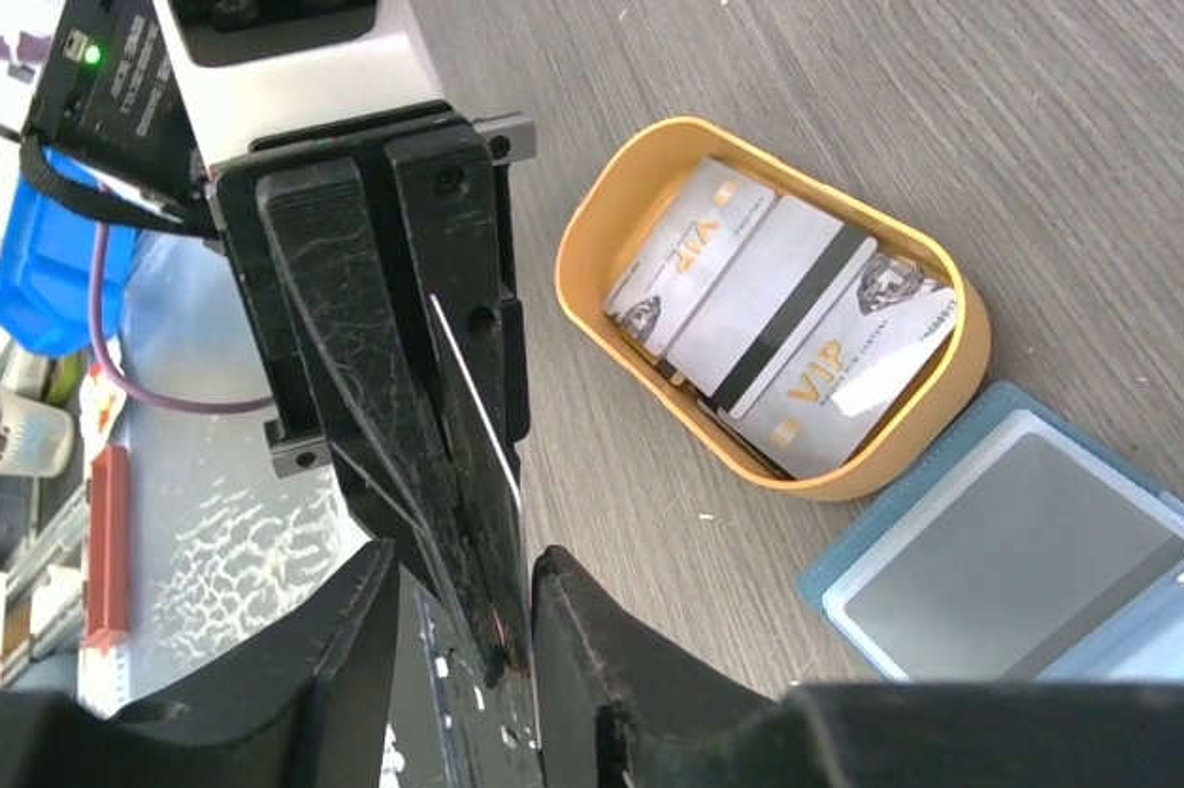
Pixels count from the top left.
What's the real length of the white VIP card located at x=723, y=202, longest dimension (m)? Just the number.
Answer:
0.084
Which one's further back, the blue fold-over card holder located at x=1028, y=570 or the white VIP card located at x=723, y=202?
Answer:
white VIP card
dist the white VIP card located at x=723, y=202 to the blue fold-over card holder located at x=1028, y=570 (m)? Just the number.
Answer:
0.197
